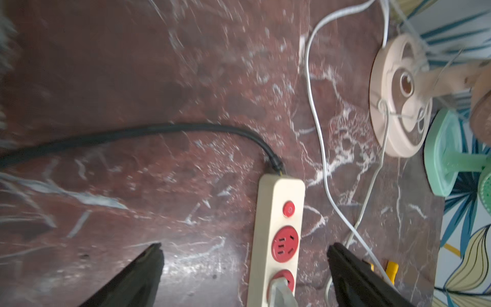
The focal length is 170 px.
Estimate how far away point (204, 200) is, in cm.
17.4
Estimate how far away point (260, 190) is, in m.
0.199
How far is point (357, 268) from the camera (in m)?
0.074
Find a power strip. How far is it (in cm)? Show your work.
Location: (282, 190)
Edges: (253, 239), (299, 244)
Size in the image = sqrt((299 - 253)**2 + (244 - 239)**2) = 46 px
Real size ~ 5.4 cm
Distance from the camera = focal length * real size / size in the image = 170 * 5.4 / 46 = 20.0 cm
